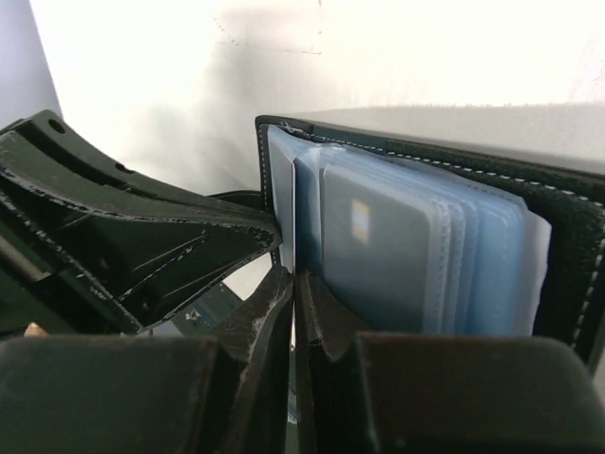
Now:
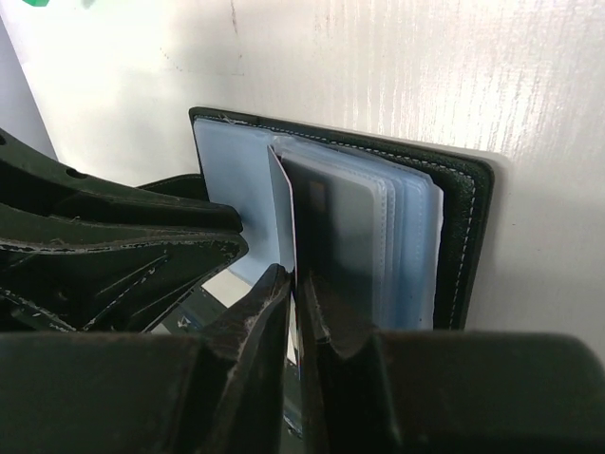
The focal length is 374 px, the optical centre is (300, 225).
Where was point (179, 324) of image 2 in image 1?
[188, 316]
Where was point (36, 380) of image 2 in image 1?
on the gripper
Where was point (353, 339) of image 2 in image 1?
on the gripper
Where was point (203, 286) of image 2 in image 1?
[226, 279]
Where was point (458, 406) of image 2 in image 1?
on the gripper
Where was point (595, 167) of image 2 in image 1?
out of view
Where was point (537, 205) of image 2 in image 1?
out of view
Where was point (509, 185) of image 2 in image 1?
out of view
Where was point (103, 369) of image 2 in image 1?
on the gripper
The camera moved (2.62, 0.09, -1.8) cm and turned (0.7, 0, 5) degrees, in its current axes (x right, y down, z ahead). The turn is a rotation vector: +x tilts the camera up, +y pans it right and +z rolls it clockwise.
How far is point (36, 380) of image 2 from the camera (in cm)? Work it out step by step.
In image 1: it moves with the camera, so can't triangulate
Estimated depth ≈ 3.0 cm
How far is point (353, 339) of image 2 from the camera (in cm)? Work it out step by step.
In image 1: it moves with the camera, so can't triangulate
Estimated depth ≈ 7.3 cm
